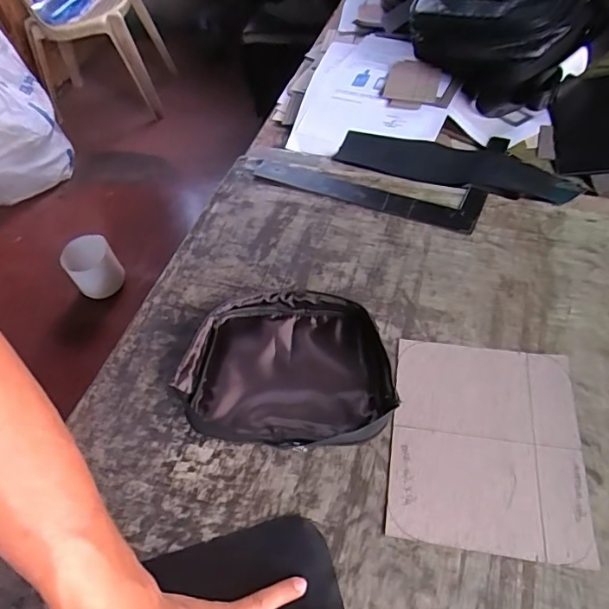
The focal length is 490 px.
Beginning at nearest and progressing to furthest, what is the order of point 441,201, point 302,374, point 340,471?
point 340,471
point 302,374
point 441,201

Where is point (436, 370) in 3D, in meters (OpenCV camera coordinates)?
(0.132, 0.066, 0.488)

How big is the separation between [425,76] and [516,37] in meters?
0.162

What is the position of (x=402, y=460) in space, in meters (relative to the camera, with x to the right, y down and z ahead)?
(0.088, 0.140, 0.437)

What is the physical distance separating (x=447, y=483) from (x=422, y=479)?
0.84 inches

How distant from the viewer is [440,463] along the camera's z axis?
0.434m

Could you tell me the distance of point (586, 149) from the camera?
0.850m

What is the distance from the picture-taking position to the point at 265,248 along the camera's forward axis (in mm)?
609

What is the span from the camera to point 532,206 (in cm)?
62.4

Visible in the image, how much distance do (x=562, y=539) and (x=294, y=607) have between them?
8.64 inches

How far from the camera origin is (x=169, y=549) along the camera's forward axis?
1.340 feet

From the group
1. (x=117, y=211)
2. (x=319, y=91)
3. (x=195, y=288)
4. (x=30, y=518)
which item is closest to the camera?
(x=30, y=518)

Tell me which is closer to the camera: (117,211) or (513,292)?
(513,292)

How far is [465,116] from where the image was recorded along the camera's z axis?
2.481 ft

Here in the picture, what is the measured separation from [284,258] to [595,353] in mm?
351

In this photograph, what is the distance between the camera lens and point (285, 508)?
42.2 cm

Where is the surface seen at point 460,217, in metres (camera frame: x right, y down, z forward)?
(0.198, -0.110, 0.616)

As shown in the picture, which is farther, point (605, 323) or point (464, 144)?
point (464, 144)

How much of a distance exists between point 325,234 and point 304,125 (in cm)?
25.4

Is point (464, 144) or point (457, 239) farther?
point (464, 144)

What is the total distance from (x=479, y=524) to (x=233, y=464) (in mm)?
216

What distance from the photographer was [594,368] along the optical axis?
0.478 metres

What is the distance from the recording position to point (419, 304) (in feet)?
1.767
